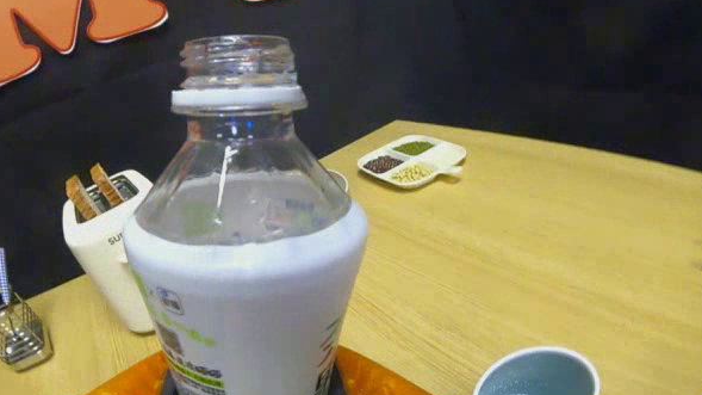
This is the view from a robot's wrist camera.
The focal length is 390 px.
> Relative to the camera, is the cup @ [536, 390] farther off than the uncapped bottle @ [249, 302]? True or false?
true
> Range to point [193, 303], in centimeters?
7.1
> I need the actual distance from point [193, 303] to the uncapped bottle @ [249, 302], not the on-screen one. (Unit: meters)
0.012
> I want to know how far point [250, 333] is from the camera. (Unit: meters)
0.076
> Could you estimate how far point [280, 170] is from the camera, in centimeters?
8.3
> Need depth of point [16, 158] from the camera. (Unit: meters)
0.439
